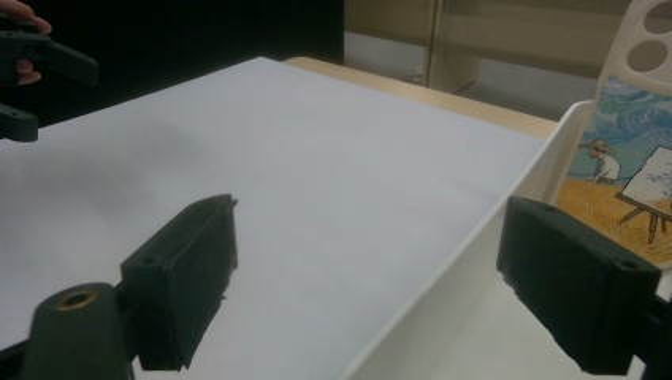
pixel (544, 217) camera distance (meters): 0.08
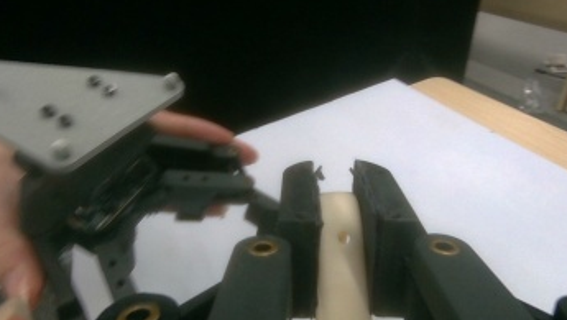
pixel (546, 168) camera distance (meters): 0.37
